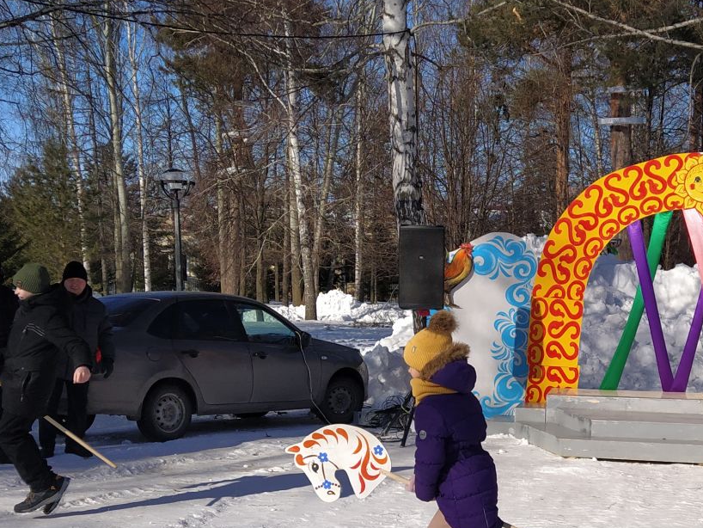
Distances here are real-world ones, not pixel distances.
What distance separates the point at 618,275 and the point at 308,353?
6593mm

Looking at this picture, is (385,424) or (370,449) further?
(385,424)

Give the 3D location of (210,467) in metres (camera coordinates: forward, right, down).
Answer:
(9.91, -1.15, 1.68)

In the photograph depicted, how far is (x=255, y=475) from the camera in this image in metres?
9.53

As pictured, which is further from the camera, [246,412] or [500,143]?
[500,143]

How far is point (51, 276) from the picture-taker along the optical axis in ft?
28.1

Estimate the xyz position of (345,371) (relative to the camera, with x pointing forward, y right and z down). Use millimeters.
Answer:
(13088, -65, 1183)

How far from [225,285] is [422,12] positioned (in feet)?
87.9

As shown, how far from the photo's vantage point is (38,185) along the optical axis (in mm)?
39099

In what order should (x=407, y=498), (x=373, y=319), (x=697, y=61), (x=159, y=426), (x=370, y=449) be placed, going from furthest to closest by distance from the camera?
1. (x=373, y=319)
2. (x=697, y=61)
3. (x=159, y=426)
4. (x=407, y=498)
5. (x=370, y=449)

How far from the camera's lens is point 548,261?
1202cm

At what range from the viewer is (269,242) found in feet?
151

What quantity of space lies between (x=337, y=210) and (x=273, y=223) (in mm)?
2336

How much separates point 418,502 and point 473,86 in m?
26.1

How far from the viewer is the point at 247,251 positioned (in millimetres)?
48851

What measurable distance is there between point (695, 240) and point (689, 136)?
790 inches

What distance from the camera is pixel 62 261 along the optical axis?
123 feet

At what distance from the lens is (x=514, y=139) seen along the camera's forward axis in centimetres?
3596

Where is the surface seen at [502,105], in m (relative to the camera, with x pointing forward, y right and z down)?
(33.62, 4.24, -4.42)

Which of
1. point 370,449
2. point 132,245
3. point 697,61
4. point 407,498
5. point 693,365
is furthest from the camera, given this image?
point 132,245

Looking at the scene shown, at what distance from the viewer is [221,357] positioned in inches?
477

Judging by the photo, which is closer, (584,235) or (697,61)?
(584,235)

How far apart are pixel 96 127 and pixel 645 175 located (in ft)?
92.2
